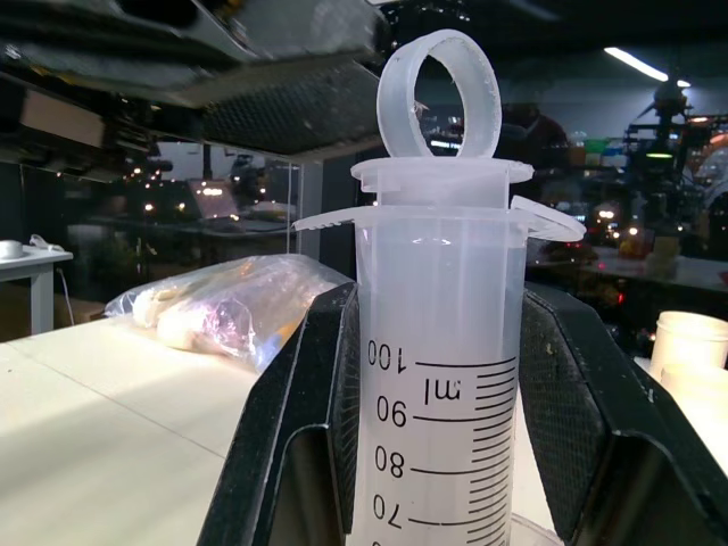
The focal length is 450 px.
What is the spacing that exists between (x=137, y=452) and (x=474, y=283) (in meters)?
0.38

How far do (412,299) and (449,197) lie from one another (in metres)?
0.02

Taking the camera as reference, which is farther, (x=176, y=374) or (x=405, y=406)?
(x=176, y=374)

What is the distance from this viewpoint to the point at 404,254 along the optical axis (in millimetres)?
81

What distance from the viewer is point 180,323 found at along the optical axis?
0.52m

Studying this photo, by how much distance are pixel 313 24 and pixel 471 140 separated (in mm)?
38

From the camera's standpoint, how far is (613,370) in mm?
64

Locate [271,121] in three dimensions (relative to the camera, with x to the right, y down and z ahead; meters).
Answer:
(-0.019, -0.034, 0.099)

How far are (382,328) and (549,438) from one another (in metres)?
0.03

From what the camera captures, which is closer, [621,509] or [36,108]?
[621,509]

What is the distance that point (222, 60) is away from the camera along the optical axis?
62mm

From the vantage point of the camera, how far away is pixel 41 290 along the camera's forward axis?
1.14 meters

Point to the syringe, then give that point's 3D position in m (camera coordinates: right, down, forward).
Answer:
(438, 342), at (0.015, 0.012, 0.081)

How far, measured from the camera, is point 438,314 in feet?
0.26

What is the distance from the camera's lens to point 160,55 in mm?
62

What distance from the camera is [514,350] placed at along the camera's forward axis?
0.09 meters

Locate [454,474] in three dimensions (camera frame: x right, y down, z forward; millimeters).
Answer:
(18, 38, 84)

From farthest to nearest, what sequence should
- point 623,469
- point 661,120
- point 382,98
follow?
point 661,120
point 382,98
point 623,469
